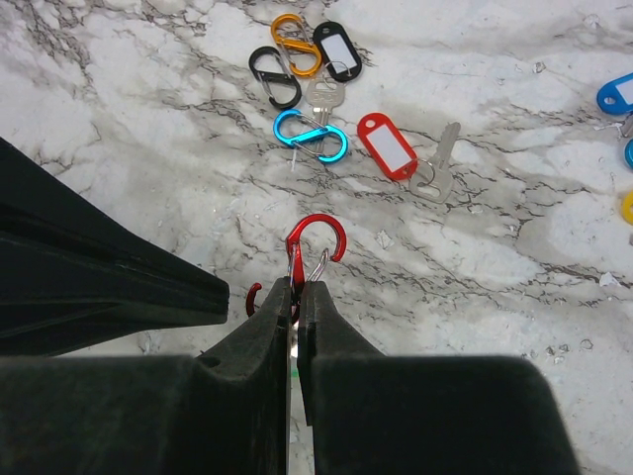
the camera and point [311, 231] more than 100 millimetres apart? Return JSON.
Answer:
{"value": true}
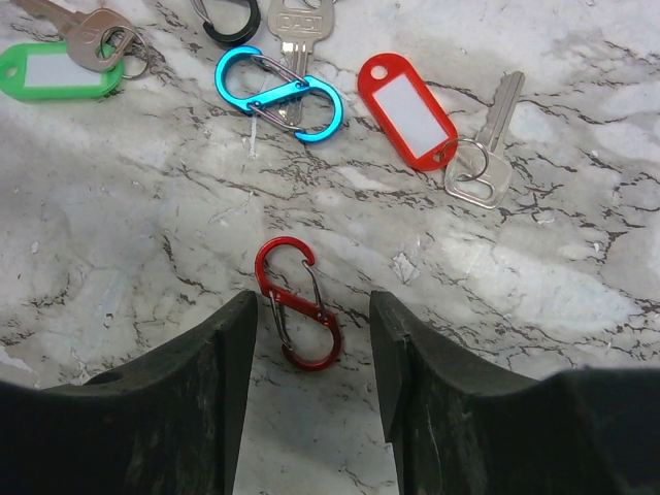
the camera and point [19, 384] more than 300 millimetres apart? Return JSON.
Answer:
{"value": false}
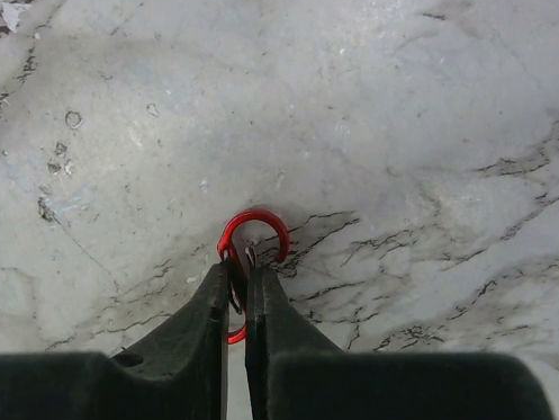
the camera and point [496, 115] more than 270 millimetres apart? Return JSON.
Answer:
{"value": false}
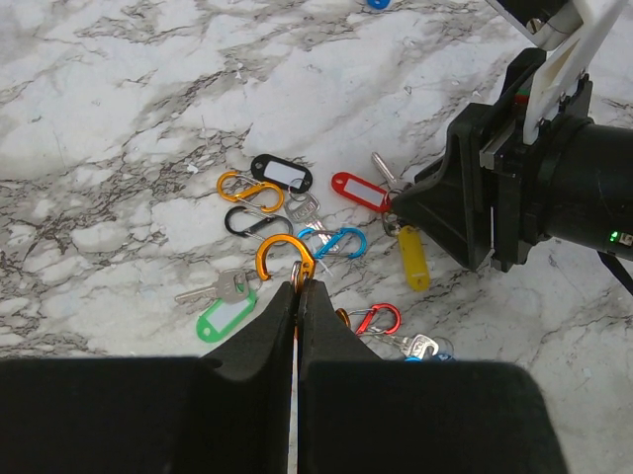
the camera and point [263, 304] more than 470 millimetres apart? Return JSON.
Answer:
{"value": false}
